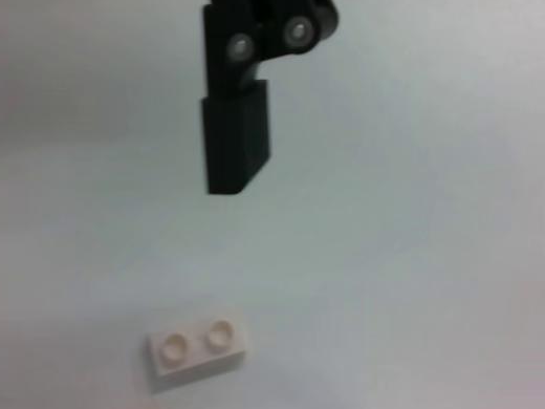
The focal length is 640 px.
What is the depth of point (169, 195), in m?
0.239
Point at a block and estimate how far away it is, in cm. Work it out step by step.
Position in the image: (196, 348)
Opposite edges: (153, 362), (245, 336)
Size in pixels = sqrt((245 - 153)^2 + (362 - 336)^2) = 96 px
Real size: about 3.2 cm
Depth = focal length * real size / size in pixels = 640 * 3.2 / 96 = 21.3 cm
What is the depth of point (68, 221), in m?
0.235
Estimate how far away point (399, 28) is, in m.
0.261
